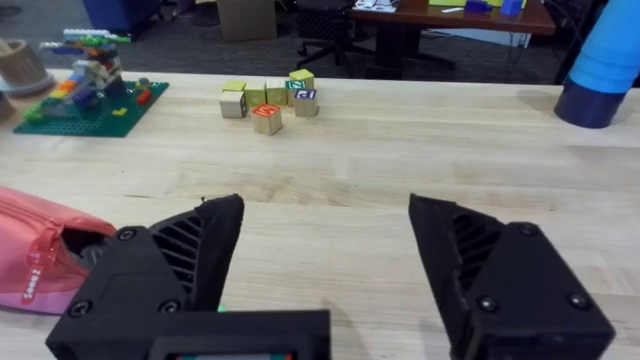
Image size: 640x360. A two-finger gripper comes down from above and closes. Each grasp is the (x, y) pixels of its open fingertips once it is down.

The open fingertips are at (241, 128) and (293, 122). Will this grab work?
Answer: Yes

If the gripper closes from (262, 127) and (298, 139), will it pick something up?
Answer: No

